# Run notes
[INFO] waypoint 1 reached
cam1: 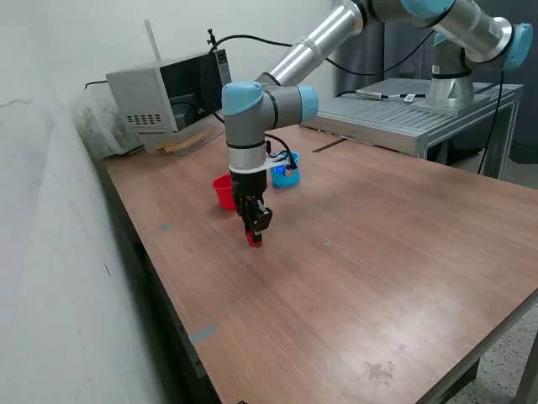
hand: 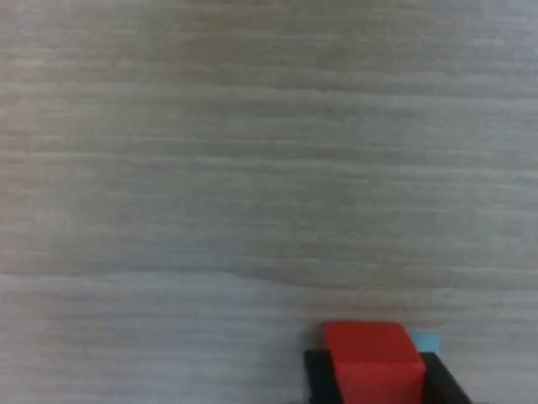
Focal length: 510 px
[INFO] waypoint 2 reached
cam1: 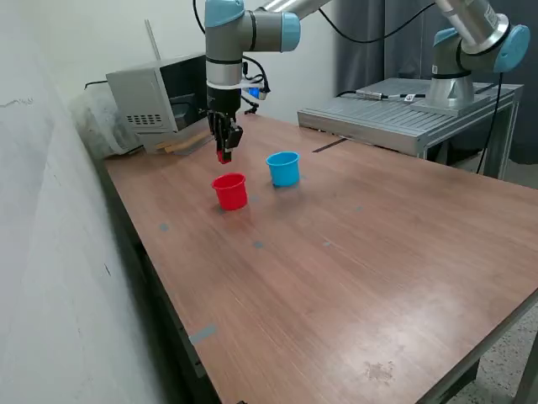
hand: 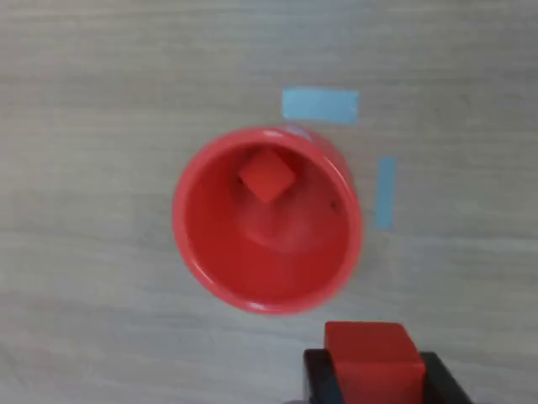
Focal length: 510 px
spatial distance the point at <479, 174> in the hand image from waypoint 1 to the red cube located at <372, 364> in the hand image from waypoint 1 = 64 millimeters
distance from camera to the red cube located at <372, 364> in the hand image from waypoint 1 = 143 millimeters
